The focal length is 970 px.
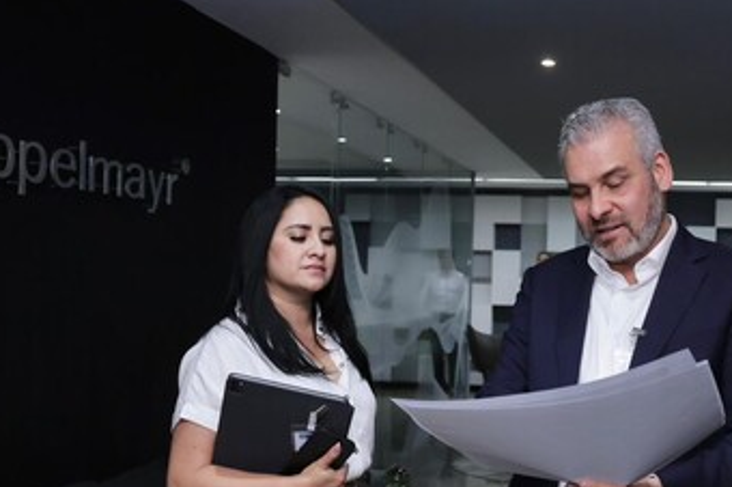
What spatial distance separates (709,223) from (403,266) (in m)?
7.82

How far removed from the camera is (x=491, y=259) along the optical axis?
1546 cm

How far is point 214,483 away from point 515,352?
0.70 m

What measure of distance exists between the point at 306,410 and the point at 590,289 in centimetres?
64

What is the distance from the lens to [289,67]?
619 cm

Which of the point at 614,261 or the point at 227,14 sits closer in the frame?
the point at 614,261

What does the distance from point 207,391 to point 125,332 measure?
2.24m

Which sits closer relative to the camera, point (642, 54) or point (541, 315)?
point (541, 315)

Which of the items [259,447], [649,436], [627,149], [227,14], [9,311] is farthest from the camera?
[227,14]

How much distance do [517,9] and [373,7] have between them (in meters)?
0.69

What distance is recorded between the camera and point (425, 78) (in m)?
6.51

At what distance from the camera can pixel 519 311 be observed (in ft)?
6.47

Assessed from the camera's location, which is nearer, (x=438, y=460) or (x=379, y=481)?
(x=379, y=481)

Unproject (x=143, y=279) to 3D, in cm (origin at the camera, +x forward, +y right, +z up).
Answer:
(443, -98, -16)

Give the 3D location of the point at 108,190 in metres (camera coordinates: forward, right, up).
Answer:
(4.13, -1.04, 0.21)

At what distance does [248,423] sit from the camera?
206 cm

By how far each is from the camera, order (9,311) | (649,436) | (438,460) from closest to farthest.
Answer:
(649,436), (9,311), (438,460)

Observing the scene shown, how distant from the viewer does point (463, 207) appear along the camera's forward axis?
11.6m

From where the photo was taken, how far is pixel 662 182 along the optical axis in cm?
182

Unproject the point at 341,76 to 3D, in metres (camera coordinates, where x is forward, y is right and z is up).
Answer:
(6.52, -0.15, 1.09)

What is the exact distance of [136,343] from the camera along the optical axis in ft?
14.4

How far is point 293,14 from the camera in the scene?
16.3ft

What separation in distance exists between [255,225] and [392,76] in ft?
14.2
